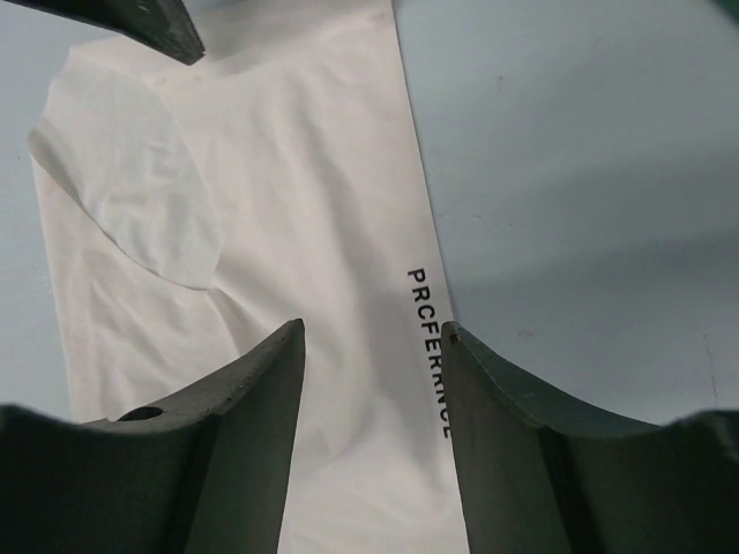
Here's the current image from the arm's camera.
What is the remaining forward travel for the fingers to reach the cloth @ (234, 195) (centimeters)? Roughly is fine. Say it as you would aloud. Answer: Nine centimetres.
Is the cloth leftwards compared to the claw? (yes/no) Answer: Yes.
